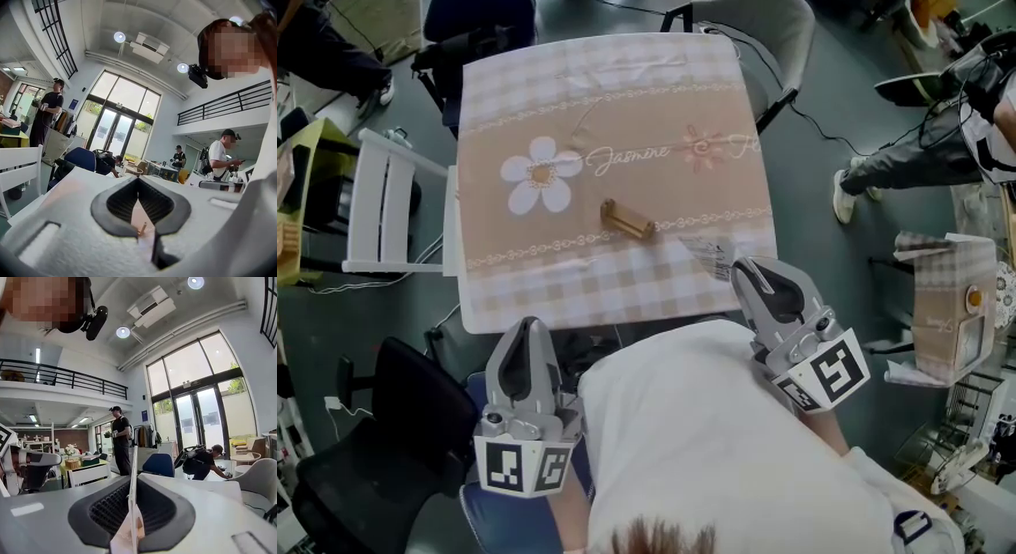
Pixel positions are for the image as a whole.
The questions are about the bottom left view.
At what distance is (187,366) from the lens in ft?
11.84

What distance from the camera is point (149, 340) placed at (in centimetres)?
410.9

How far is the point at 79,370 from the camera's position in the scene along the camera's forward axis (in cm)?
365.8

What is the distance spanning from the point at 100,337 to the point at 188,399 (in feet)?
16.21

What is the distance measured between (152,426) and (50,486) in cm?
385.1

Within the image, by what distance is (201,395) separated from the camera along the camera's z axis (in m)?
3.21

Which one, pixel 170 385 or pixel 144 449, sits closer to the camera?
pixel 144 449

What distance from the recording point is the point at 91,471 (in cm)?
72.8

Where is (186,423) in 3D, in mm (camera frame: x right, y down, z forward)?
(1728, 246, 3480)

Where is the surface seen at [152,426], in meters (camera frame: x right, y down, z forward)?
(0.538, 0.405, 3.821)

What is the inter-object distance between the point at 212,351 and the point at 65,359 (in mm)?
5525

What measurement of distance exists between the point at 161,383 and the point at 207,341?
99.72 inches

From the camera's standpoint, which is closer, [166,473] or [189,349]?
[166,473]

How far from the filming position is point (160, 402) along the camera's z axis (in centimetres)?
426.4

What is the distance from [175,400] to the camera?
3.82 metres

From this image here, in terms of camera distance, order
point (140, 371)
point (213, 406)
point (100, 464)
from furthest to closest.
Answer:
point (140, 371) > point (213, 406) > point (100, 464)

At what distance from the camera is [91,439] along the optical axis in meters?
6.54
